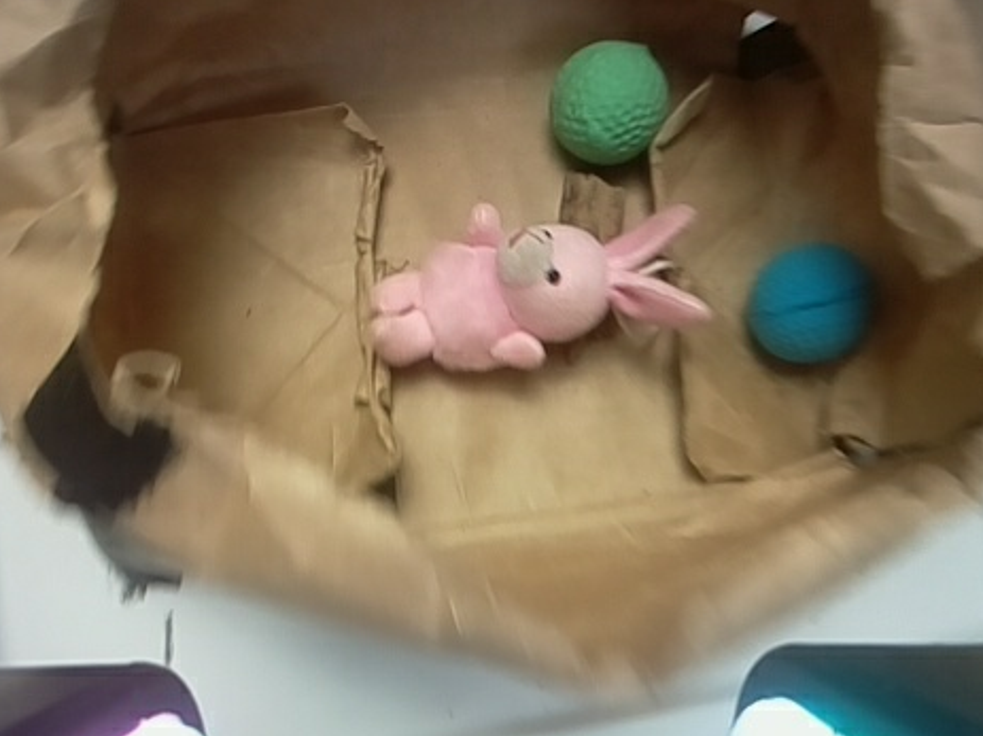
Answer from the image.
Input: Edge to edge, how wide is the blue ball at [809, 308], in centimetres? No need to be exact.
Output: About 4 centimetres, judging by the image.
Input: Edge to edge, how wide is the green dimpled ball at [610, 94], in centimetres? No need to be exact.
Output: About 4 centimetres, judging by the image.
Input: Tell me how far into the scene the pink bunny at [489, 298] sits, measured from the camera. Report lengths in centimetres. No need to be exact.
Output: 22 centimetres, roughly.
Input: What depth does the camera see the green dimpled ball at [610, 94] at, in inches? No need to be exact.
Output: 9 inches, roughly.
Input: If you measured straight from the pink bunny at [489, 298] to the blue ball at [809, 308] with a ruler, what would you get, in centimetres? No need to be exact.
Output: Looks like 10 centimetres.
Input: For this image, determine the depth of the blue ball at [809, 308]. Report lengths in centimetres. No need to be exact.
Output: The camera is 22 centimetres from the blue ball at [809, 308].
